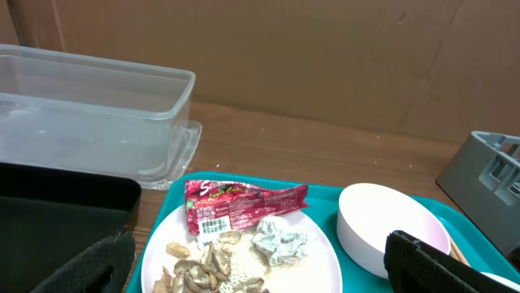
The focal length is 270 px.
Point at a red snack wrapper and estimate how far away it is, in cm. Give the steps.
Location: (228, 204)
Endpoints: (185, 207), (307, 207)
Span in pixels = 307 − 185 = 122 px
Actual span ≈ 13.5 cm
Distance from the camera = focal length × actual span ÷ span in pixels = 270 × 13.5 ÷ 122 = 29.9 cm
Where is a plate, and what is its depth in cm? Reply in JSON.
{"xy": [171, 232], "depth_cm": 27.3}
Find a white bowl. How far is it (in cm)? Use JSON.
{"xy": [379, 211], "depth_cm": 34.9}
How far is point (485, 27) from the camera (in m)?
0.511
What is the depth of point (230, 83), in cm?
59.2
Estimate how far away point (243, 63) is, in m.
0.568
